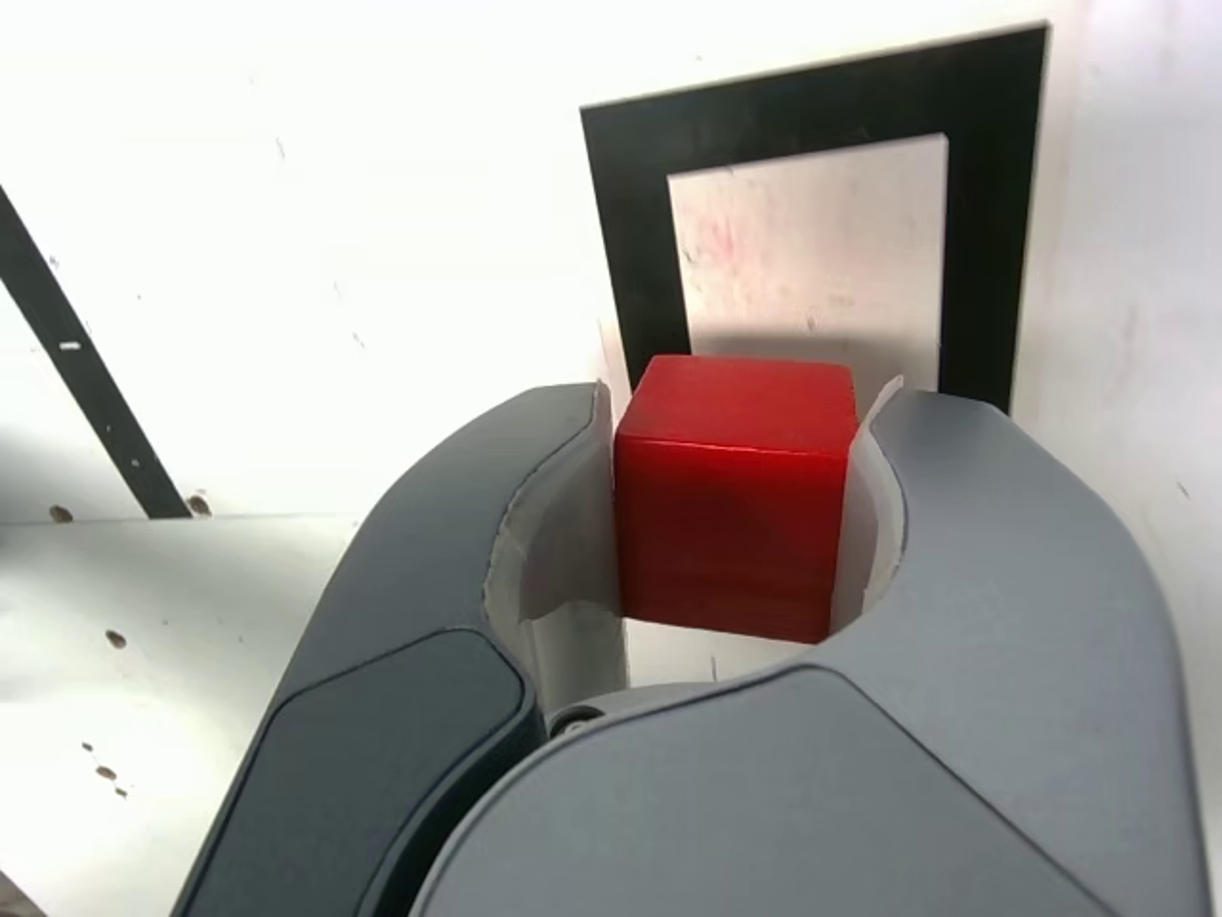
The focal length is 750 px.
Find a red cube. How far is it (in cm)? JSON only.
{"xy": [732, 447], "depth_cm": 11.4}
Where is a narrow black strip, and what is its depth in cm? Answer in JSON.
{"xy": [31, 285], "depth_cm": 22.7}
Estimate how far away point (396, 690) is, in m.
0.070
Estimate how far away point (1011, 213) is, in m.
0.166
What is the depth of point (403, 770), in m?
0.063
